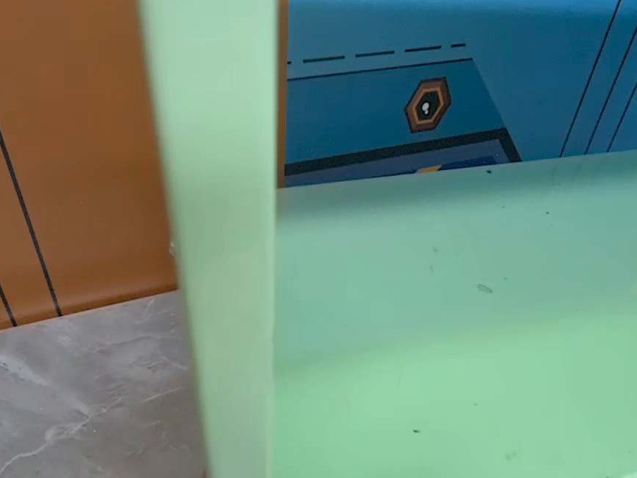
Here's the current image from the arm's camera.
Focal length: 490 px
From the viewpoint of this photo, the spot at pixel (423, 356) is 195 mm away.
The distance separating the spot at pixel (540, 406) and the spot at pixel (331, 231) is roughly 125 mm.
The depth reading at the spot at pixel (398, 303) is 220 mm.
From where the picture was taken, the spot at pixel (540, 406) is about 180 mm away.
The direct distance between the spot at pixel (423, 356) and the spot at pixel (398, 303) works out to 30 mm.
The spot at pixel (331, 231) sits 261 mm from the camera.
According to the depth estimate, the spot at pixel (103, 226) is 383 mm from the camera.
